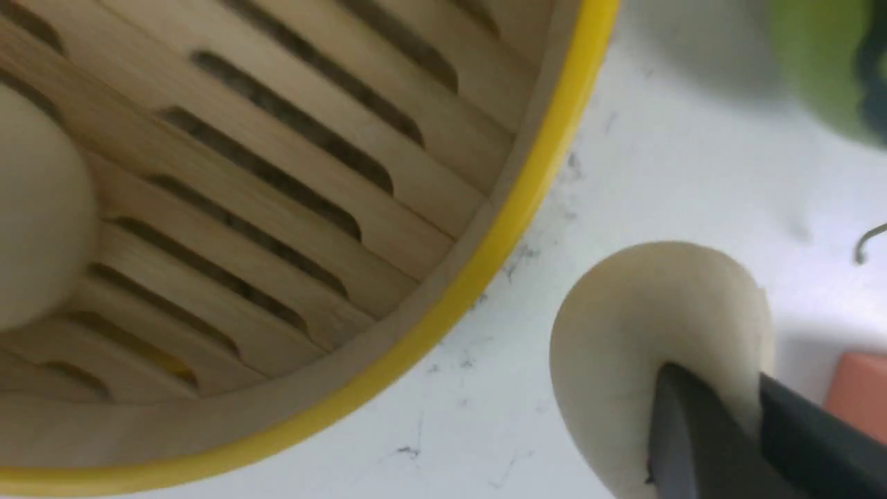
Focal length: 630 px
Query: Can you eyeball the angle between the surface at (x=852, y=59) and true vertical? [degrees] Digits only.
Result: 20
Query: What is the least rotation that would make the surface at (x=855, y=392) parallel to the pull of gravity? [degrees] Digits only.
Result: 2
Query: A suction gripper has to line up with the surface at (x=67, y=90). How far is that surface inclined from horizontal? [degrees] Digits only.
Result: 2
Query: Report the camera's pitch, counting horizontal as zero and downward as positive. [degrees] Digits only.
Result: 75
